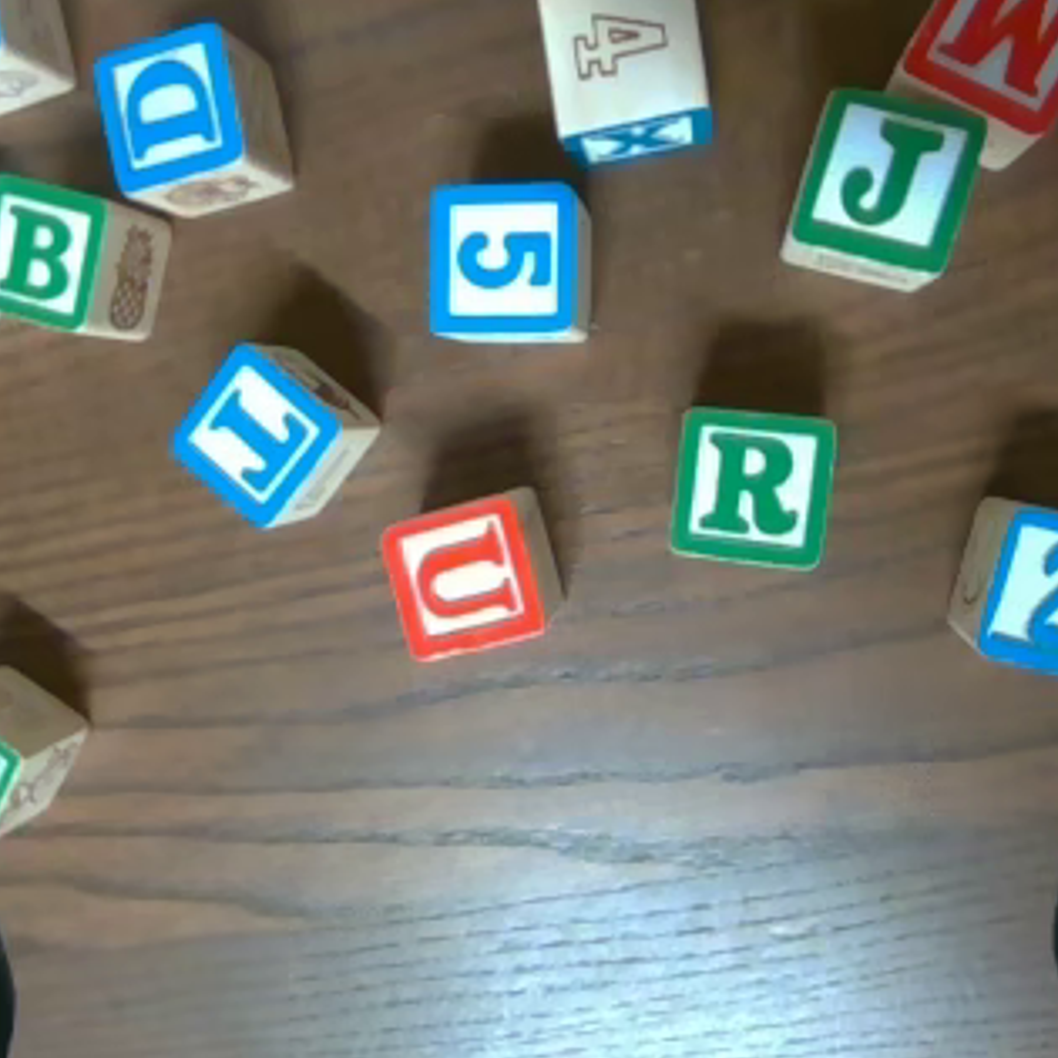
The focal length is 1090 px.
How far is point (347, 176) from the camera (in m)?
0.256
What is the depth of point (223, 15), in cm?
25.7
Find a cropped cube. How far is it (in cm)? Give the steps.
Position in the image: (643, 122)
Edge pixels: (548, 72), (701, 49)
Size in pixels = sqrt((701 - 548)^2 + (72 - 49)^2) = 155 px
True size: about 3.0 cm
Depth = focal length * true size / size in pixels = 1090 * 3.0 / 155 = 21.1 cm
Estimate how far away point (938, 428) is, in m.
0.237
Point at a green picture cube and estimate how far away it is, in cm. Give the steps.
Position in the image: (754, 471)
Edge pixels: (680, 479), (830, 496)
Size in pixels = sqrt((830 - 680)^2 + (496 - 479)^2) = 151 px
True size: about 3.0 cm
Depth = focal length * true size / size in pixels = 1090 * 3.0 / 151 = 21.7 cm
